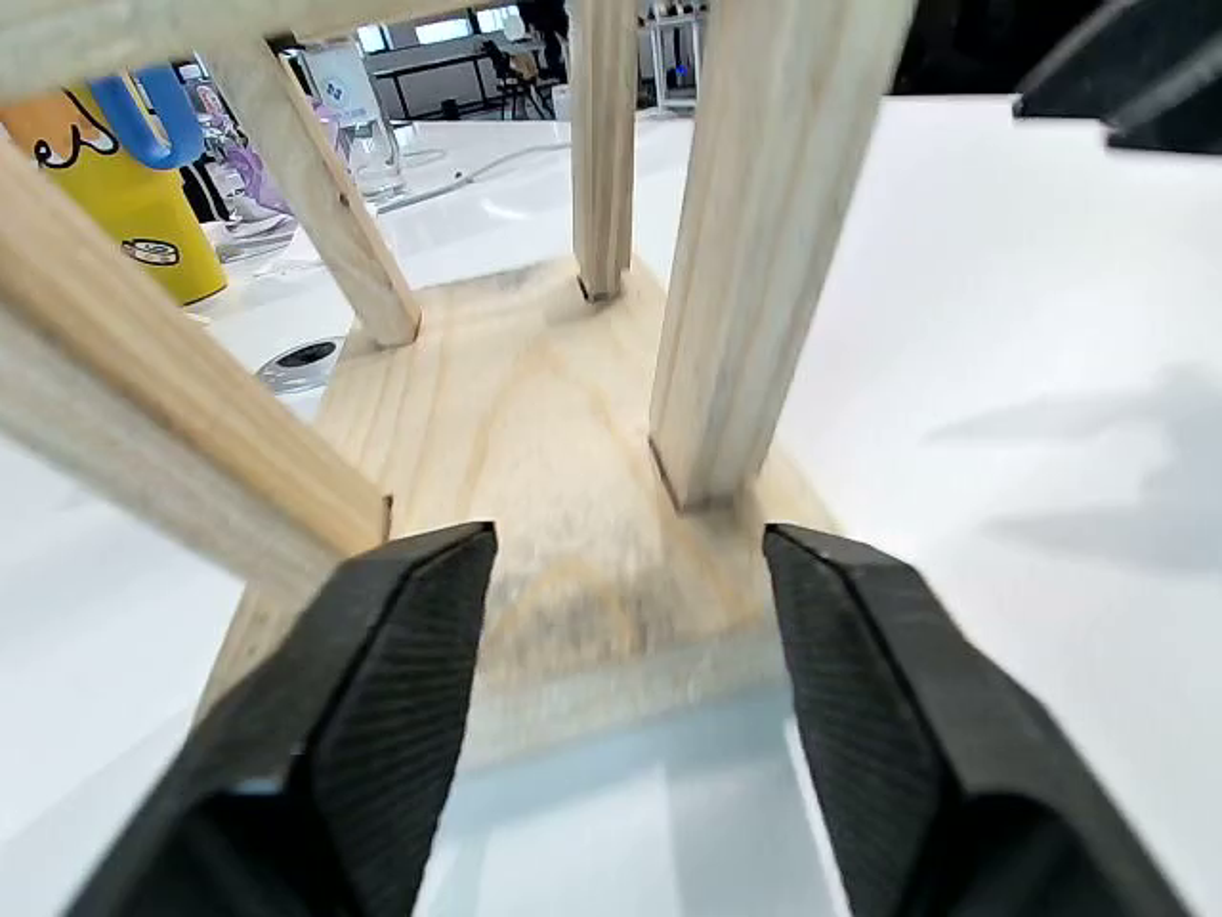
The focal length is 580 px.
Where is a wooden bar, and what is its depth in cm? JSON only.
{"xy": [600, 33], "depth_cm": 18.7}
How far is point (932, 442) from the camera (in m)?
0.179
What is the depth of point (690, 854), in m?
0.100
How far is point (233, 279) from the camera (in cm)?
46.5
